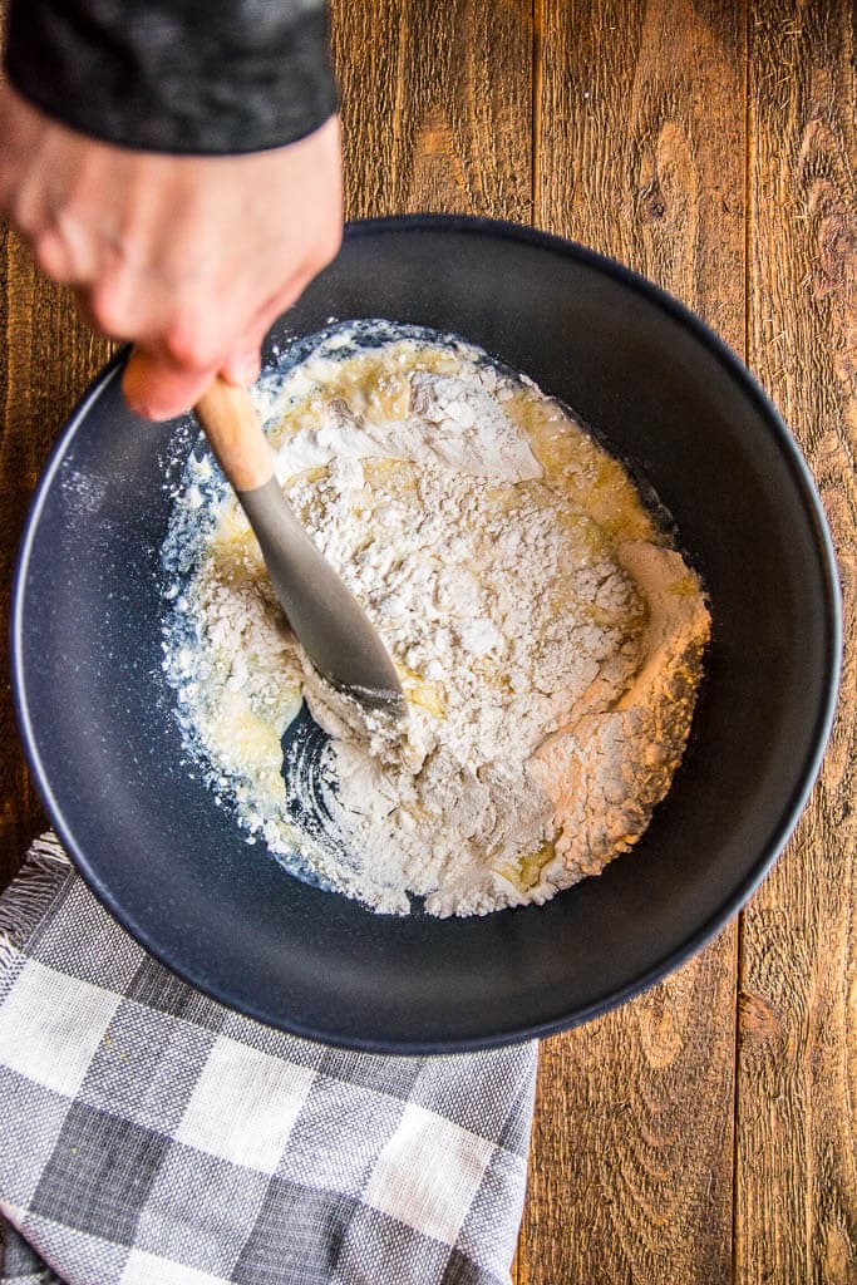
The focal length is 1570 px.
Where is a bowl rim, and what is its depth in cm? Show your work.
Position in the image: (767, 850)
Edges: (112, 914), (787, 432)
Apparent span = sqrt((787 - 112)^2 + (914 - 432)^2) = 829 px
Physical span: about 28.5 cm
Distance = focal length * physical span / apparent span = 1570 * 28.5 / 829 = 54.0 cm
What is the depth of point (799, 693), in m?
0.546
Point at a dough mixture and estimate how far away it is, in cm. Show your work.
Position in the image: (458, 621)
Edges: (329, 333), (540, 899)
Apparent span = sqrt((540 - 329)^2 + (899 - 333)^2) = 604 px
Physical span: about 22.8 cm
Distance = focal length * physical span / apparent span = 1570 * 22.8 / 604 = 59.3 cm
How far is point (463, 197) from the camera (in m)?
0.626
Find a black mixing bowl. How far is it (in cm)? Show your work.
Position in the image: (501, 950)
Edges: (97, 892), (791, 442)
Apparent span = sqrt((791 - 97)^2 + (892 - 442)^2) = 827 px
Physical span: about 29.6 cm
Distance = focal length * physical span / apparent span = 1570 * 29.6 / 827 = 56.2 cm
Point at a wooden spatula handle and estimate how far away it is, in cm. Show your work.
Position in the image: (235, 434)
Edges: (213, 380), (257, 486)
Apparent span = sqrt((257 - 213)^2 + (486 - 380)^2) = 115 px
Physical span: about 3.6 cm
Distance = focal length * physical span / apparent span = 1570 * 3.6 / 115 = 49.1 cm
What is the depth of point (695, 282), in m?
0.629
